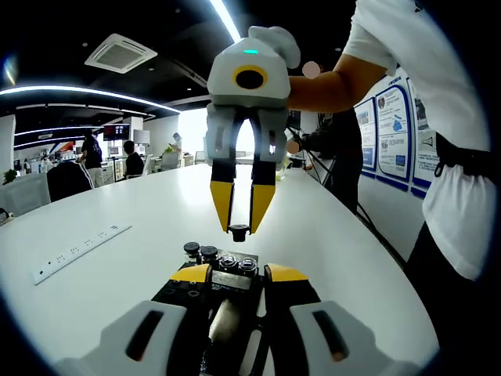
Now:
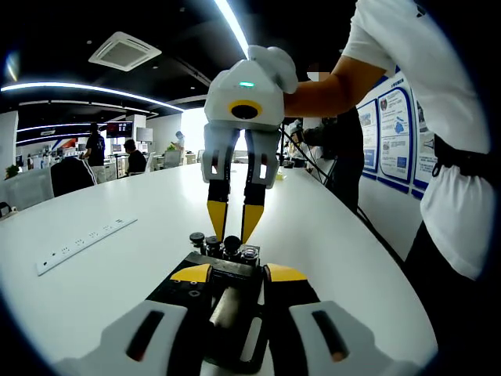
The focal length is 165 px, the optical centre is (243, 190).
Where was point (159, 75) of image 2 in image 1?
[155, 77]
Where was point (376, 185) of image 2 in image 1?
[375, 183]
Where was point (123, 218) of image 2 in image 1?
[118, 225]
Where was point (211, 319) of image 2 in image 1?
[209, 335]
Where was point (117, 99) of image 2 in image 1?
[113, 101]
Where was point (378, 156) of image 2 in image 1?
[376, 154]
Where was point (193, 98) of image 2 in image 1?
[190, 99]
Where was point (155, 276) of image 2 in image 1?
[151, 285]
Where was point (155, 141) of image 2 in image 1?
[152, 143]
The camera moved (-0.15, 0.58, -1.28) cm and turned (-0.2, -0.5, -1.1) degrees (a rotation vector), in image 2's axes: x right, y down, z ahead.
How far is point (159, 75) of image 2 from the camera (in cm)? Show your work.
Same point in image 1: (155, 77)
Lens distortion: too large to triangulate
Estimated depth ≈ 305.5 cm
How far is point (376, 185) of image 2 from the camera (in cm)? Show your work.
Same point in image 1: (375, 183)
Lens distortion: too large to triangulate
Estimated depth ≈ 179.4 cm
